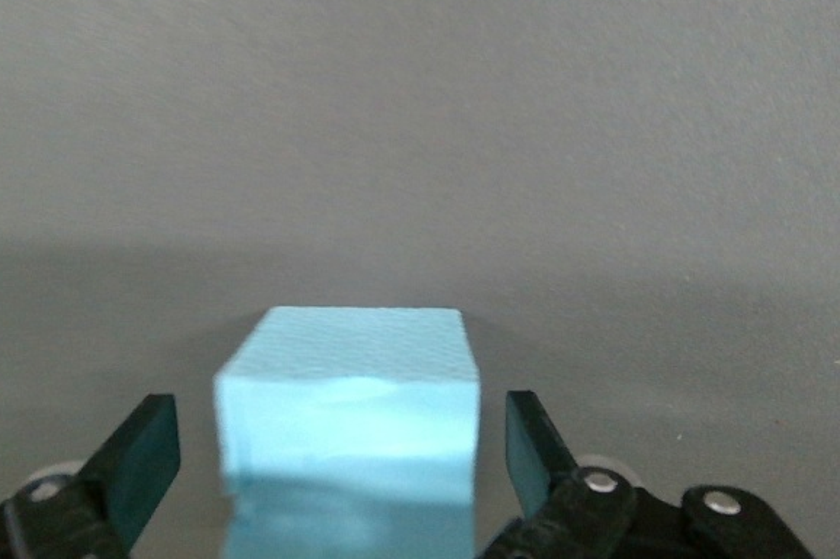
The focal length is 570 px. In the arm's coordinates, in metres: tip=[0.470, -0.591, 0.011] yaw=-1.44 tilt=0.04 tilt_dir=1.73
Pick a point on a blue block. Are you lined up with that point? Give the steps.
Blue block: at (348, 405)
Going straight down, the gripper lands at: (344, 429)
Offset right in the picture ≈ 0.005 m
Offset up in the picture ≈ 0.021 m
Picture right, in the arm's axes = (cos(yaw), sin(yaw)) = (cos(-1.44), sin(-1.44)) = (0.130, -0.991)
Picture up, in the arm's axes = (-sin(yaw), cos(yaw)) = (0.991, 0.130)
Move = offset right · picture right + offset up · picture up = 0.005 · (0.130, -0.991) + 0.021 · (0.991, 0.130) = (0.021, -0.002) m
New position = tip + move = (0.470, -0.591) + (0.021, -0.002) = (0.491, -0.593) m
Length of the move = √(0.021² + (-0.002)²) = 0.021 m
Lined up (within 0.02 m)? 0.021 ≥ 0.02, so no
